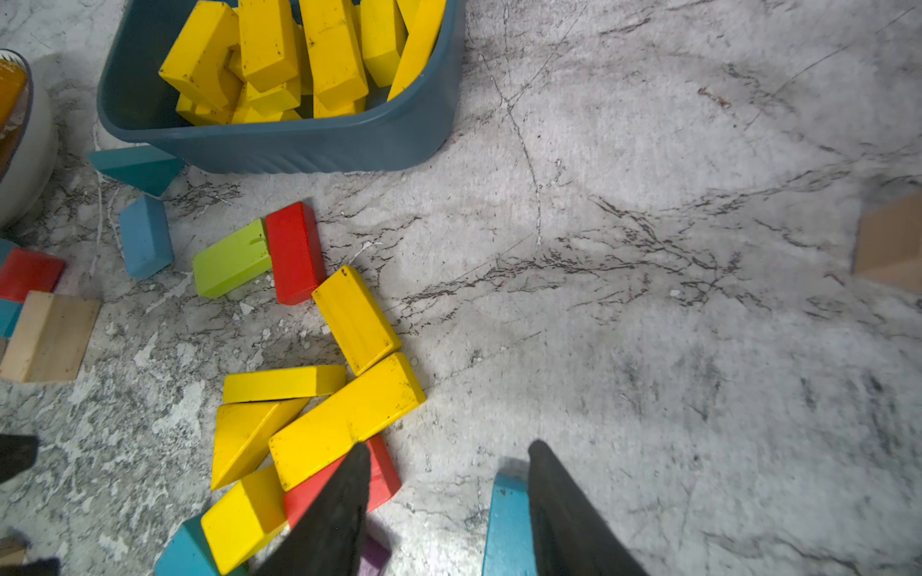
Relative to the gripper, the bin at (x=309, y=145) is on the left.
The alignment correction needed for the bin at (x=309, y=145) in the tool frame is 8.3 centimetres to the left and 6.9 centimetres up.
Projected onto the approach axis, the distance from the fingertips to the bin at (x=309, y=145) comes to 13.8 centimetres.
